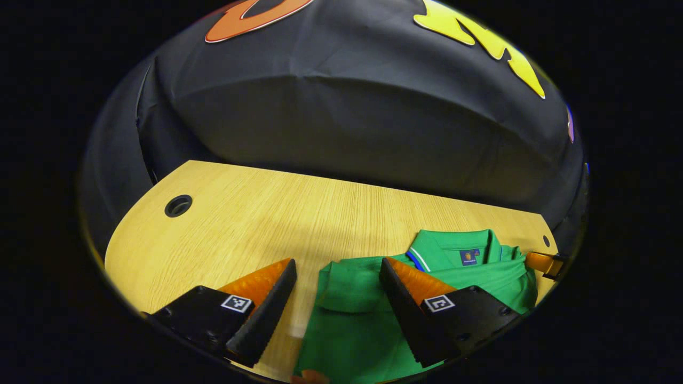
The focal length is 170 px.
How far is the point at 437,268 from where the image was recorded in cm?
14.4

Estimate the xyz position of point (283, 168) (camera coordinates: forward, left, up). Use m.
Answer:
(0.290, 0.102, 0.051)

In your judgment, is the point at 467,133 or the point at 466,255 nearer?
the point at 466,255

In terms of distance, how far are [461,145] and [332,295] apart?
0.908ft

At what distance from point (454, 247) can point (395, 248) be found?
78mm

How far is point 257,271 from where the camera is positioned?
10.9cm

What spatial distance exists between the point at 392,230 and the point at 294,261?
0.117 metres

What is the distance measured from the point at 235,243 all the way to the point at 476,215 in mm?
353

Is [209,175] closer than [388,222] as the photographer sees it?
No

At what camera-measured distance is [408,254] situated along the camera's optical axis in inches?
6.46

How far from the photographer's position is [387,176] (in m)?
0.269

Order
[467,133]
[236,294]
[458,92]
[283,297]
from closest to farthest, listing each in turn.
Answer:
[236,294] < [283,297] < [458,92] < [467,133]

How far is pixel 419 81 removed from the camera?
158 millimetres

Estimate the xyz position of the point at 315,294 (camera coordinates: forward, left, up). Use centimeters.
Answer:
(12.5, 2.2, -10.1)

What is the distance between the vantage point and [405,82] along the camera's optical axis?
16.4 centimetres

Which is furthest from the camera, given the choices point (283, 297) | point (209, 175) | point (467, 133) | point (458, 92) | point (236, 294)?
point (209, 175)

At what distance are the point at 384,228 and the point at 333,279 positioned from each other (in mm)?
91

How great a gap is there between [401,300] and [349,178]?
227 millimetres

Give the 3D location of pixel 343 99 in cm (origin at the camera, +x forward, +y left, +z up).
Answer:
(19.6, -0.3, 14.4)

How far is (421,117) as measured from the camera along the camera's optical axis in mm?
192

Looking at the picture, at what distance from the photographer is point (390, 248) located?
0.563 ft

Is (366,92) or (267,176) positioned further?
(267,176)

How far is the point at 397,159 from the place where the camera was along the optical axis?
0.804 ft
